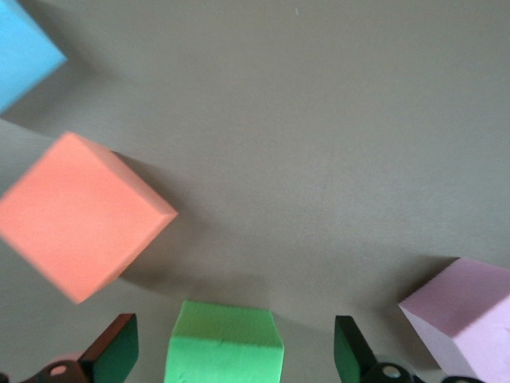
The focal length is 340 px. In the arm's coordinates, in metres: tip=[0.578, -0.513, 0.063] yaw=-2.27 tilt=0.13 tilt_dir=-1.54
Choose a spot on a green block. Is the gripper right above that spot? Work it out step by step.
Green block: at (224, 360)
Where the gripper would land: (233, 298)
Error right in the image ≈ -0.006 m
Error up in the image ≈ -0.016 m
Image right, in the arm's axes = (cos(yaw), sin(yaw)) = (cos(-2.27), sin(-2.27)) = (-0.644, -0.765)
Image up, in the arm's axes = (-sin(yaw), cos(yaw)) = (0.765, -0.644)
Move = error right × image right + error up × image up = -0.006 × (-0.644, -0.765) + (-0.016) × (0.765, -0.644) = (-0.008, 0.015) m
Goal = tip + move = (0.578, -0.513) + (-0.008, 0.015) = (0.570, -0.498) m
Length of the move = √((-0.008)² + 0.015²) = 0.017 m
Lined up (within 0.02 m)? 0.017 < 0.02, so yes
